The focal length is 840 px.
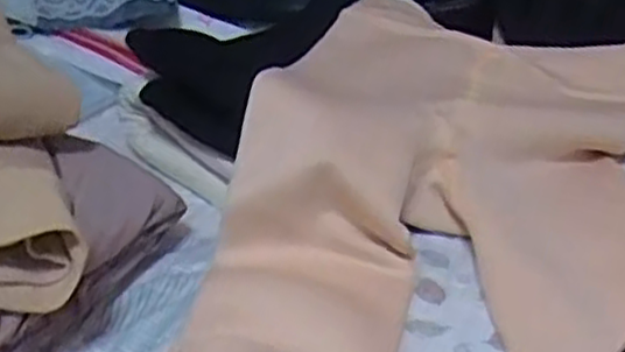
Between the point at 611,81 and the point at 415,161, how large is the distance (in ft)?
0.76

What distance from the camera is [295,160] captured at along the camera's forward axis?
496 millimetres

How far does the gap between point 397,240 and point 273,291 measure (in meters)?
0.08

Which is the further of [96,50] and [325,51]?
[96,50]

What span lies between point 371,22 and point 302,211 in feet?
0.75

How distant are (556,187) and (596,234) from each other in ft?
0.17

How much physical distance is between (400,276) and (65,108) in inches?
8.28

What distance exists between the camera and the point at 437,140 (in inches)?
20.87

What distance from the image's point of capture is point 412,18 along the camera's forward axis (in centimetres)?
69.2

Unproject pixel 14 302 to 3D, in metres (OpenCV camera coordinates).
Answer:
(-0.139, 0.059, 0.393)

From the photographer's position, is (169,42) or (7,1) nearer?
(169,42)

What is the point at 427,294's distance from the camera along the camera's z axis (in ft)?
1.58

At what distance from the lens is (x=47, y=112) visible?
45.0 cm

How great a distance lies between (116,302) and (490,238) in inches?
8.72

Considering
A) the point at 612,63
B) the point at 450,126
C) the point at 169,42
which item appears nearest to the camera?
the point at 450,126

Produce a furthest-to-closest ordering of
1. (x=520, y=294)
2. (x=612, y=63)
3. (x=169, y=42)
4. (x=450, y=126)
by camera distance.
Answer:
(x=612, y=63) → (x=169, y=42) → (x=450, y=126) → (x=520, y=294)

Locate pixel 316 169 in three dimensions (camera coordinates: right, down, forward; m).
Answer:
(0.002, -0.004, 0.492)

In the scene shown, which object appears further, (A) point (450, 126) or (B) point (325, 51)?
(B) point (325, 51)

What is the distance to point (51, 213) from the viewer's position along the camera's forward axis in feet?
1.32

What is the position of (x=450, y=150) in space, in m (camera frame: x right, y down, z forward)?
(0.086, -0.016, 0.532)

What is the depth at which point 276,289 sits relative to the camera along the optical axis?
18.45 inches

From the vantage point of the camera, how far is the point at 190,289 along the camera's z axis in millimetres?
496

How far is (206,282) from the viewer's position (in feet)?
1.58
